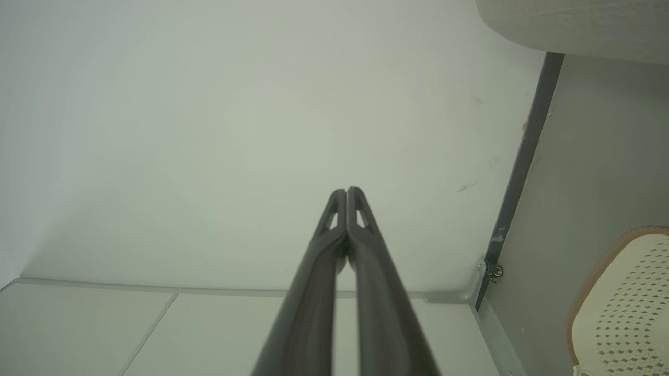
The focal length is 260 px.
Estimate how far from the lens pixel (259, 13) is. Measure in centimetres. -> 60.5 centimetres from the camera.
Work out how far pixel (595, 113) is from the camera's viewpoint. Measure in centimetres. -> About 56.4 centimetres.
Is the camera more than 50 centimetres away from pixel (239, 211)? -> Yes
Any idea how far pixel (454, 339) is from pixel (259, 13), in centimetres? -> About 117.6 centimetres, straight-line.
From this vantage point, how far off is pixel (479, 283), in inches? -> I'd say 39.3 inches.
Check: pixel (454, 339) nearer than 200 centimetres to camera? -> Yes
